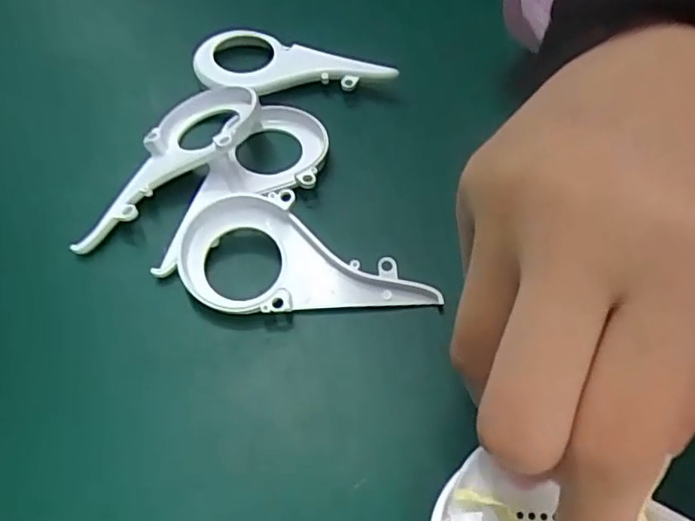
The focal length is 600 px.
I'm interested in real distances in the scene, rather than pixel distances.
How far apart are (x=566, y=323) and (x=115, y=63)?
55.4 cm

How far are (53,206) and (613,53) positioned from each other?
62.1 centimetres

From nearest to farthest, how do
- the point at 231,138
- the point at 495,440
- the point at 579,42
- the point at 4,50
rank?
the point at 495,440
the point at 579,42
the point at 231,138
the point at 4,50

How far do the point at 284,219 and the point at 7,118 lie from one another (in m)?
0.498

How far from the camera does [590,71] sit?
0.164 m

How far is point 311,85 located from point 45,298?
52.5 centimetres

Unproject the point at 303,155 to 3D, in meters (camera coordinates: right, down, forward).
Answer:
(-0.019, -0.045, 0.261)

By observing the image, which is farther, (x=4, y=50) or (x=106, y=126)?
(x=106, y=126)

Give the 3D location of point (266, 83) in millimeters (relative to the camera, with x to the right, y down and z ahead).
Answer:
(-37, -81, 277)

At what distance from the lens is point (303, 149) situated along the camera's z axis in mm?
266

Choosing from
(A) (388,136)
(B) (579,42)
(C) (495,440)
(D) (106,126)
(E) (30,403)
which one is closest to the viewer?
(C) (495,440)

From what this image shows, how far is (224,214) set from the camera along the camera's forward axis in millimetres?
226

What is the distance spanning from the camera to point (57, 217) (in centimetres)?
65.4

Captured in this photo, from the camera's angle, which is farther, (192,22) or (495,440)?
(192,22)

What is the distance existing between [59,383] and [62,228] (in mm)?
176

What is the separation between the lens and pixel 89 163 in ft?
2.089

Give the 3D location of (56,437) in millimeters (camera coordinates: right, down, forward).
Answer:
(-329, 201, 695)

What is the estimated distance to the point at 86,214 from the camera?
2.161 ft

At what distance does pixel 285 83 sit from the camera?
0.919ft

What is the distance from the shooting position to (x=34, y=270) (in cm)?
66.9

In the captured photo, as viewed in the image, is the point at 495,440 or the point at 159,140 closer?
the point at 495,440

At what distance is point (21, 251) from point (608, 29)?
0.641m

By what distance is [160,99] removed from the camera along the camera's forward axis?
0.595 metres
